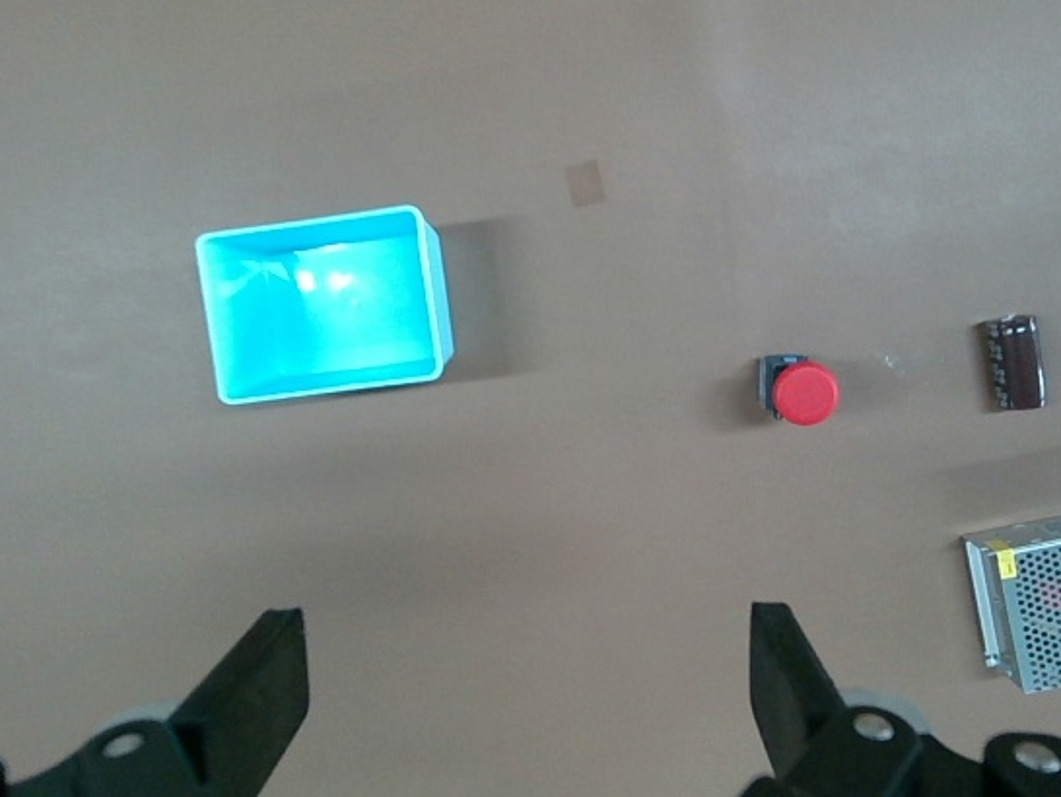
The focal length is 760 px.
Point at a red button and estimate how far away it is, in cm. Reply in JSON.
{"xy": [799, 391], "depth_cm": 45.3}
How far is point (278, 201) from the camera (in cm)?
53.4
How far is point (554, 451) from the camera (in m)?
0.54
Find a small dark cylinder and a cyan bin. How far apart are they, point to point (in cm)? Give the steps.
Small dark cylinder: pixel (1013, 366), depth: about 50.0 cm
Cyan bin: pixel (321, 304), depth: about 53.8 cm
Difference in the image plane: about 47.6 cm
Depth difference = 53.8 - 50.0 = 3.8 cm
Distance = sqrt(difference in the image plane^2 + depth difference^2) = sqrt(47.6^2 + 3.8^2) = 47.8 cm
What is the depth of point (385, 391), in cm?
54.0
